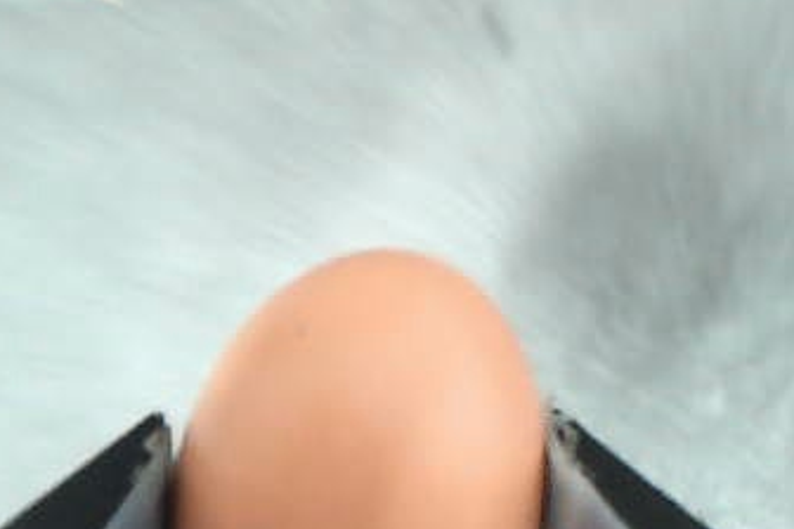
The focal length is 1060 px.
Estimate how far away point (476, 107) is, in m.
0.20
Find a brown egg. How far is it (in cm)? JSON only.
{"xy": [358, 504], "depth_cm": 10.4}
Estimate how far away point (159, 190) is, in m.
0.21
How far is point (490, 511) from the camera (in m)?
0.11
